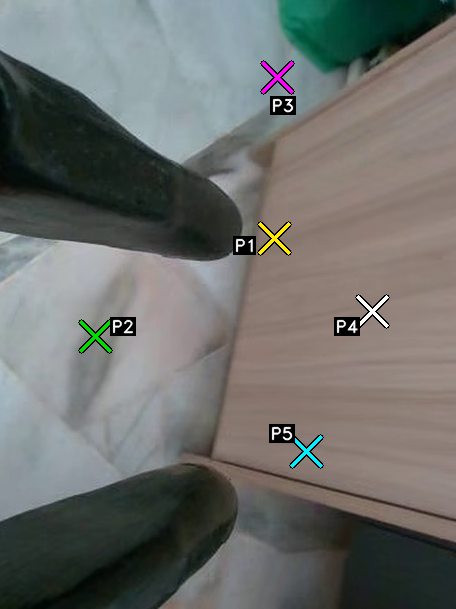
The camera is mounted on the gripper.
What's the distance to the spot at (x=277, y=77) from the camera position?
Somewhere near 101 centimetres.
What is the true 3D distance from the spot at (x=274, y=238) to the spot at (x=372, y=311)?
About 26 centimetres apart.
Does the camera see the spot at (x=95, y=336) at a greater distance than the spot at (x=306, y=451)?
yes
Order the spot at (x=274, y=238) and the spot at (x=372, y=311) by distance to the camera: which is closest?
The spot at (x=372, y=311) is closest.
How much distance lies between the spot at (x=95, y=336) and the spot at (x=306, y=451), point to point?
Somewhere around 36 centimetres.
